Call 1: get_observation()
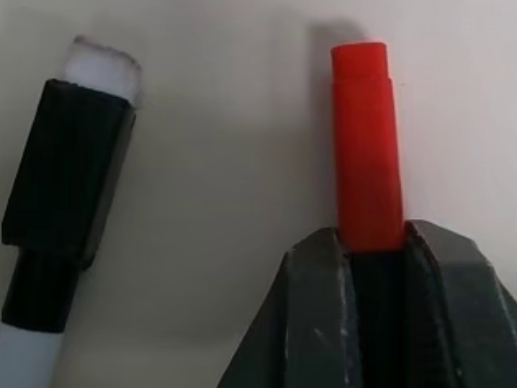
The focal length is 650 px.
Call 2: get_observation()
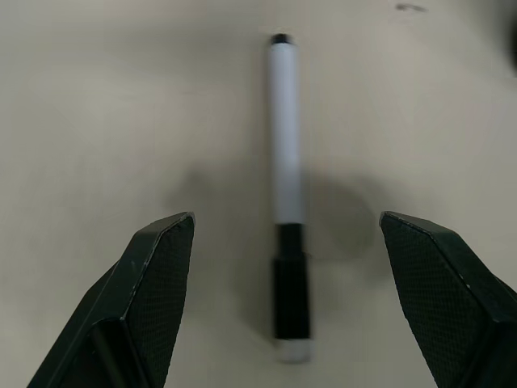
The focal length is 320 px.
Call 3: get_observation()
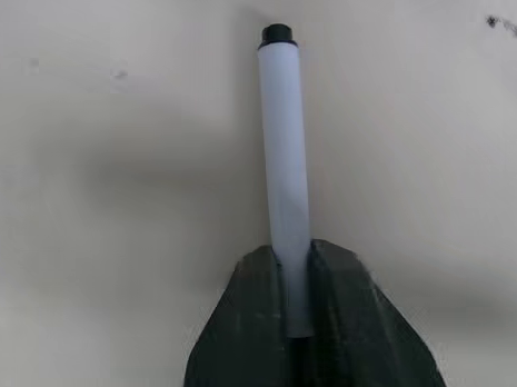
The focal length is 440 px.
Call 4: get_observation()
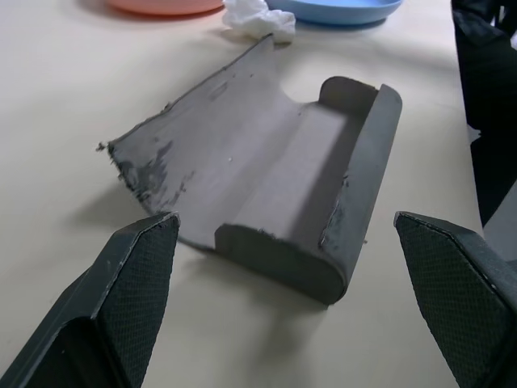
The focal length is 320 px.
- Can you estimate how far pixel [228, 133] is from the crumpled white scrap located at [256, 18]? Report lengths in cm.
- 18.2 cm
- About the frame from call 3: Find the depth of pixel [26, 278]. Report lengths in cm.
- 10.2 cm
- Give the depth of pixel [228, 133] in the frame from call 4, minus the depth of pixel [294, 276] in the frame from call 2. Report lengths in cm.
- 9.5 cm
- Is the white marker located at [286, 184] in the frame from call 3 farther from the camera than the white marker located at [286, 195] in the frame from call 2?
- no
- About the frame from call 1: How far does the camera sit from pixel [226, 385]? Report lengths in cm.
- 6.7 cm
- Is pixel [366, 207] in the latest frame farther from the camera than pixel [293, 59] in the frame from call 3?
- yes
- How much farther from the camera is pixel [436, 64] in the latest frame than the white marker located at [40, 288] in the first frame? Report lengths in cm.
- 23.2 cm
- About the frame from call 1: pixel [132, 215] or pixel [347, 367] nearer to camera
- pixel [347, 367]
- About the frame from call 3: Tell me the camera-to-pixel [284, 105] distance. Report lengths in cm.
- 9.4 cm
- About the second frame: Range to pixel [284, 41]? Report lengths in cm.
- 12.3 cm
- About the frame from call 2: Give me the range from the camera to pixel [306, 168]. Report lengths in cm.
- 11.6 cm
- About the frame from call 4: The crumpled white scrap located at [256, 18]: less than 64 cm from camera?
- yes
